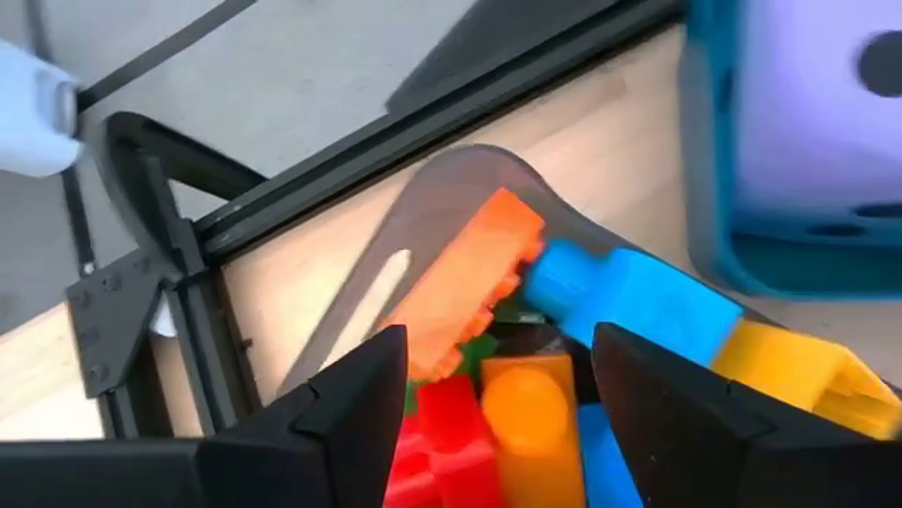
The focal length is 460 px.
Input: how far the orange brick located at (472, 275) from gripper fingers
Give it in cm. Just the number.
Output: 3
